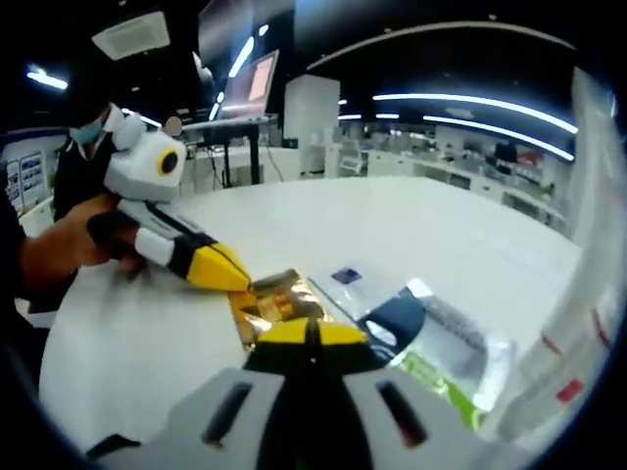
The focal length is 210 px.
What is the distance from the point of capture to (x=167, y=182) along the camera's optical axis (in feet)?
0.534

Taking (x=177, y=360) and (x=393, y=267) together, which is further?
(x=393, y=267)

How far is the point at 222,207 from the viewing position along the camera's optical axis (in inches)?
14.47

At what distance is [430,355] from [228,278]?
157mm

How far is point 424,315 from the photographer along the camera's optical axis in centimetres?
13.3

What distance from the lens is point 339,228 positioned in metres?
0.290

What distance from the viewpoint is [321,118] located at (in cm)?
441.2

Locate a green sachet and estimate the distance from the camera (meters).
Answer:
(447,378), 0.081 meters

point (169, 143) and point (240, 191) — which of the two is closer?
point (169, 143)

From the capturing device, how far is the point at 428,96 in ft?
11.358

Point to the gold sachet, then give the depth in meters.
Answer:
(279,299), 0.157 meters

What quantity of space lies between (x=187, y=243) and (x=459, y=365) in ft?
0.705

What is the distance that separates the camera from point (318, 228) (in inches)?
11.35

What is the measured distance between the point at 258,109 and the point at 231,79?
351 mm

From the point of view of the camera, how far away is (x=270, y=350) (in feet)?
0.255

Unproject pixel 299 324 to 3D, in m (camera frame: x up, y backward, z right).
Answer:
(-0.052, -0.107, -0.008)

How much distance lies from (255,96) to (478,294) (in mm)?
723

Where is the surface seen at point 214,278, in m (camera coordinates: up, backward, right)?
(-0.037, -0.144, -0.077)

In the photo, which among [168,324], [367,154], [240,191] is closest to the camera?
[168,324]
